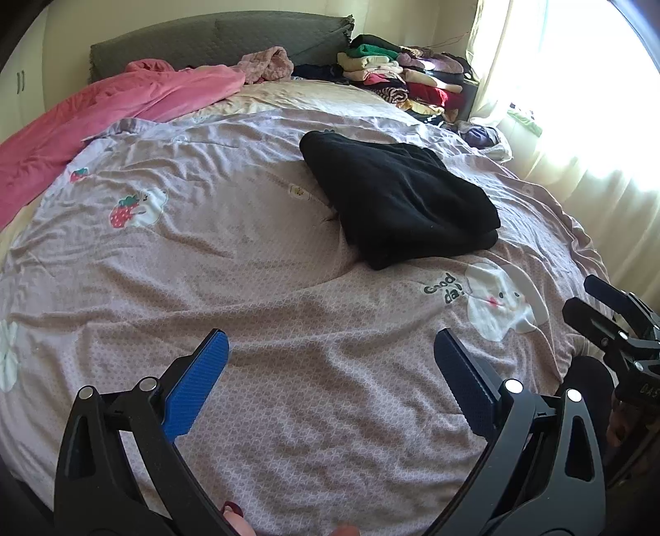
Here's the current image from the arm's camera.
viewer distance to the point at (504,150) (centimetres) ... 124
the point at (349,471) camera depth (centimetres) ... 12
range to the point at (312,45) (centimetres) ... 143
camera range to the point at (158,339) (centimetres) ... 15
